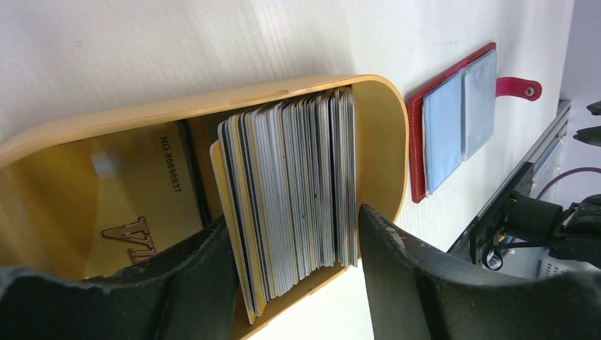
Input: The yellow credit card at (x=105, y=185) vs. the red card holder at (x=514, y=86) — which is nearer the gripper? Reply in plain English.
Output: Out of the yellow credit card at (x=105, y=185) and the red card holder at (x=514, y=86), the TCP is closer to the yellow credit card.
